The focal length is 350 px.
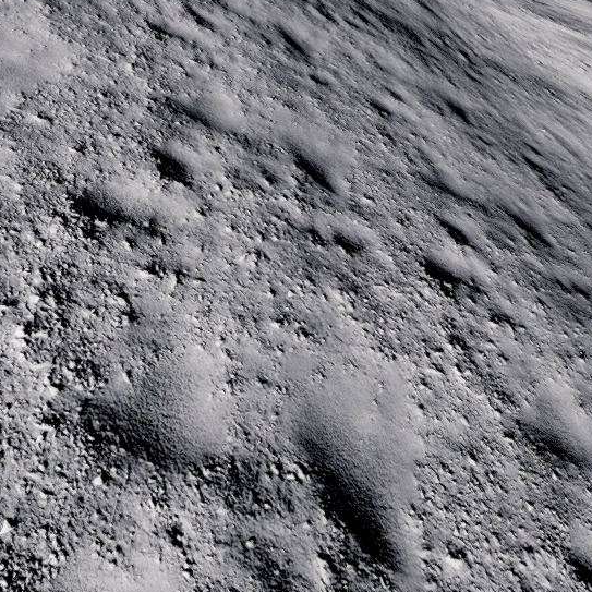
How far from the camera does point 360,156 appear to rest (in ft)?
18.5

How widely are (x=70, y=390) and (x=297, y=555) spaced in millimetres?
2049

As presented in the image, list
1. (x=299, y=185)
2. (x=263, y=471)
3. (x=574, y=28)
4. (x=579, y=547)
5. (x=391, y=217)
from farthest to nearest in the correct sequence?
(x=574, y=28) > (x=391, y=217) > (x=299, y=185) > (x=579, y=547) > (x=263, y=471)

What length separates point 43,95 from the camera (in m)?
4.01

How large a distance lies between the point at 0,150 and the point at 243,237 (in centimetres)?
258

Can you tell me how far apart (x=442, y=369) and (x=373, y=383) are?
0.91m

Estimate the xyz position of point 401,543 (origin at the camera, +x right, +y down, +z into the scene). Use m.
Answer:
(0.83, 1.94, 2.82)

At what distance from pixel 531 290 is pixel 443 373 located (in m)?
2.45

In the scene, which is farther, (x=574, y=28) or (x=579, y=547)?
(x=574, y=28)

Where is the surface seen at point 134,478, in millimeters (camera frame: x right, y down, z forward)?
(-1136, 1275, 2480)

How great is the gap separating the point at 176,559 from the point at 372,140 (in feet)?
20.4

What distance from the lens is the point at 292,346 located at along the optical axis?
3399 mm

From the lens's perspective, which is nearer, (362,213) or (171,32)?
(362,213)

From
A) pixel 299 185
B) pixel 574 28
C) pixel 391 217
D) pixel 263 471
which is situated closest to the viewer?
pixel 263 471

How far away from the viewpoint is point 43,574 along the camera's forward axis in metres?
2.11

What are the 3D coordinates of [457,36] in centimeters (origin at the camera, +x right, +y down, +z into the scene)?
(603, -973, 1283)

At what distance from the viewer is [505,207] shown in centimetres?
642

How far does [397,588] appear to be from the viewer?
8.71 feet

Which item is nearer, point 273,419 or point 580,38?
point 273,419

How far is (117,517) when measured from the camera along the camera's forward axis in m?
2.35

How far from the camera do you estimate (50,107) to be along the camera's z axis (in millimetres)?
3955

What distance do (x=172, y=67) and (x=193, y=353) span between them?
463 centimetres

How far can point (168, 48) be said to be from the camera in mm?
5393
